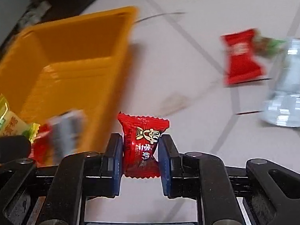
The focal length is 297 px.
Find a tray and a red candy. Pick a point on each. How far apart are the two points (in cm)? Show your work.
Tray: pixel (73, 81), depth: about 44.2 cm
Red candy: pixel (143, 145), depth: about 13.8 cm
Offset across the image: about 10.5 cm
Depth offset = 44.2 - 13.8 = 30.4 cm
Distance = sqrt(offset across the image^2 + depth offset^2) = sqrt(10.5^2 + 30.4^2) = 32.2 cm
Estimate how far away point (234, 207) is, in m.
0.064
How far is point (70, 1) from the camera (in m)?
2.523
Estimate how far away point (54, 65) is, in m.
0.488
